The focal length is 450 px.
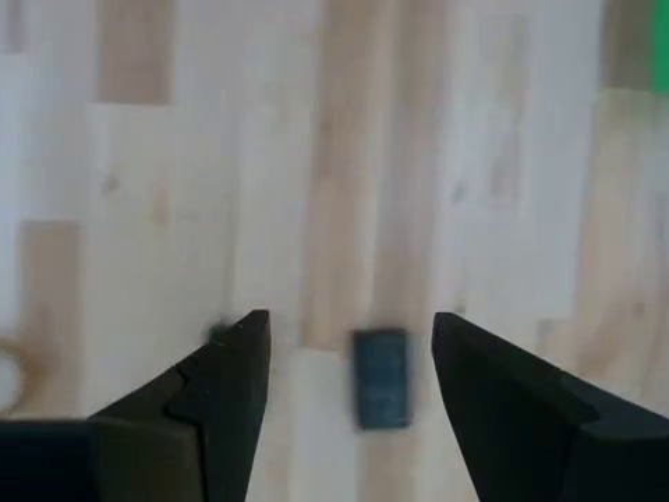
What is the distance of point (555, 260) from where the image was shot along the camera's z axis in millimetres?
299

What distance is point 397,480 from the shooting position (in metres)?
0.301

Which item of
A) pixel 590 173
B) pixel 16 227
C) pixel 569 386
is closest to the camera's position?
pixel 569 386

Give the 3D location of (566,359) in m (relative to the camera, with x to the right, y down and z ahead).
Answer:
(0.152, 0.071, 0.305)

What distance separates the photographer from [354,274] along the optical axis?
0.950 ft

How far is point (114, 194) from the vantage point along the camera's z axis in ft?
0.899

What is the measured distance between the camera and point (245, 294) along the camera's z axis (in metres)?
0.285

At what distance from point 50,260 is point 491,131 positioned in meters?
0.288

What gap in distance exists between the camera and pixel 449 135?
28.8cm

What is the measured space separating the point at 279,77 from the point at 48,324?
213mm

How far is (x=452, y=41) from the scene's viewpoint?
284mm

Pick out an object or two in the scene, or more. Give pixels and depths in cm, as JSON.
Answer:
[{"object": "small black block", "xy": [382, 377], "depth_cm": 27.9}]

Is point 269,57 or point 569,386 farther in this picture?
point 269,57

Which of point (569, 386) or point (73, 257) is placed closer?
point (569, 386)

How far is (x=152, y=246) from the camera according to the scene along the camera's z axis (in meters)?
0.278

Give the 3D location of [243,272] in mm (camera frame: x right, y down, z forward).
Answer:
(-58, 14, 284)

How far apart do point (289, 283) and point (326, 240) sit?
0.119ft

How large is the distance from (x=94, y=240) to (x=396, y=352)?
0.200 meters
